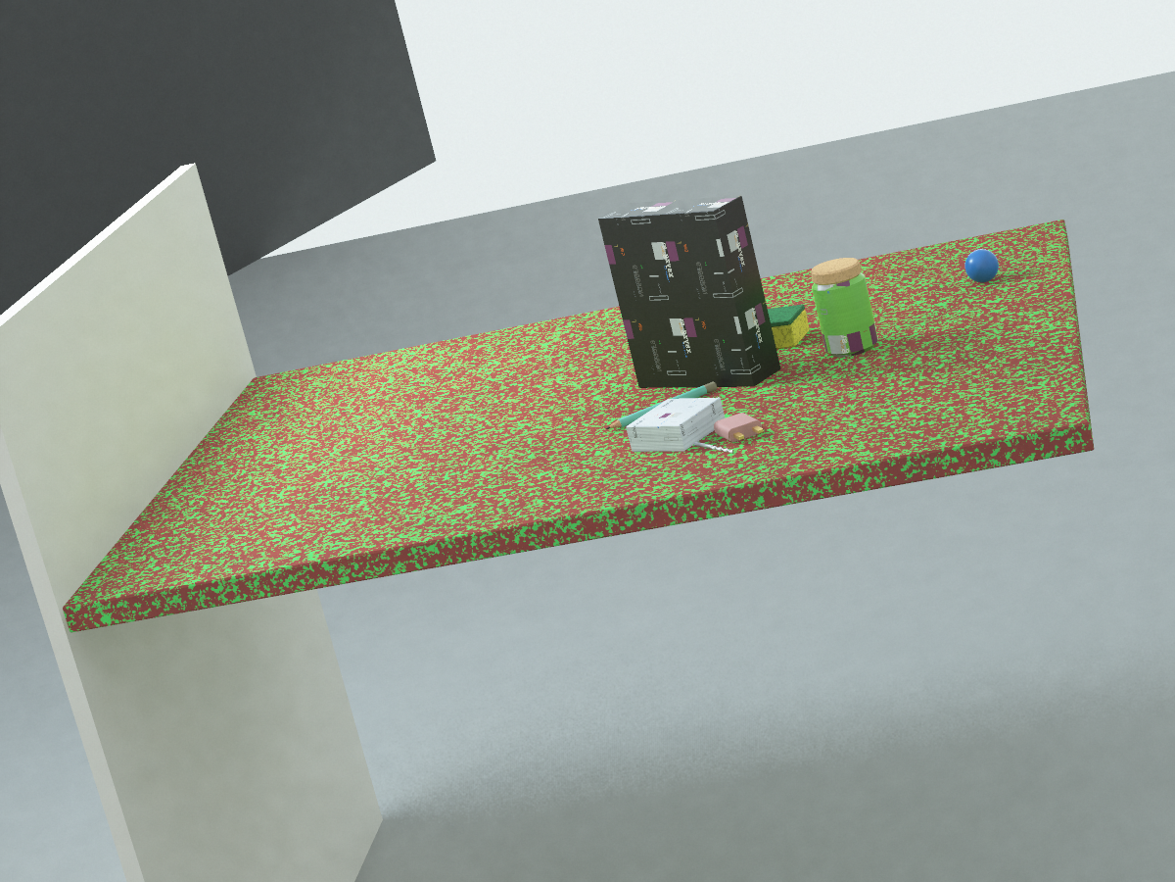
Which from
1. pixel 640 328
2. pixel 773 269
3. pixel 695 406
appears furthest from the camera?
pixel 773 269

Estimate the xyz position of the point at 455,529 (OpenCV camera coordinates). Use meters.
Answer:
(-0.137, 0.092, 2.817)

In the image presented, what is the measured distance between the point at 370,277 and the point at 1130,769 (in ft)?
13.447

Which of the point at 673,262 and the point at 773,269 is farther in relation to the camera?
the point at 773,269

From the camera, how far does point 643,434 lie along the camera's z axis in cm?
290.9

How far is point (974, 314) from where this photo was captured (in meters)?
3.117

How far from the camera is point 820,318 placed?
3.076 m

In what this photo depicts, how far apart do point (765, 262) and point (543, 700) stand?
2.448m

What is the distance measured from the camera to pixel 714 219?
2995 mm

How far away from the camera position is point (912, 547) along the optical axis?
4377 millimetres

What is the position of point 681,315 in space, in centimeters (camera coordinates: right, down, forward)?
(10.7, -14.3, 307.5)

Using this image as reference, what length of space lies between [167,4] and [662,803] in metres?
4.414

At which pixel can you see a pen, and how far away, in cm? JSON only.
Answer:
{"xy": [685, 395], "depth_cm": 305.3}

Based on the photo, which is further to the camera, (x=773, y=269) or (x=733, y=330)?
(x=773, y=269)

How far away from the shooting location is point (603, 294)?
21.200ft

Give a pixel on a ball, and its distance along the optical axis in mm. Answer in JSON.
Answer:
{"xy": [981, 266], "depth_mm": 3212}

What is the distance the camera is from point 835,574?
4342 mm

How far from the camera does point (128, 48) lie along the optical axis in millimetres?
7394

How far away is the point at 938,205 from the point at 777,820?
320.8cm
